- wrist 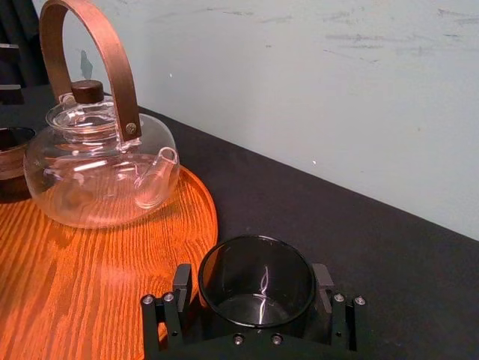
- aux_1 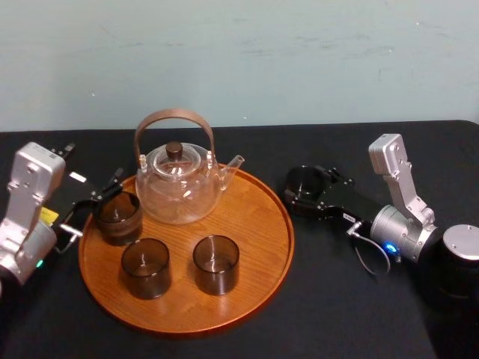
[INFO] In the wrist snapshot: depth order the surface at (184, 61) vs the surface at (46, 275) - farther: surface at (184, 61)
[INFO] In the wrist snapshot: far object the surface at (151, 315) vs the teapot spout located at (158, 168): teapot spout located at (158, 168)
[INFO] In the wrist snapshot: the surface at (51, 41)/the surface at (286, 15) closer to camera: surface at (51, 41)
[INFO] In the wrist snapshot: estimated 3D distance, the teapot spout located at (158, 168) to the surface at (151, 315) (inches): 5.2
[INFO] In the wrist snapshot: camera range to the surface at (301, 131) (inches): 15.0
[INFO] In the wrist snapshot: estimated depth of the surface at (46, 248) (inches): 10.2
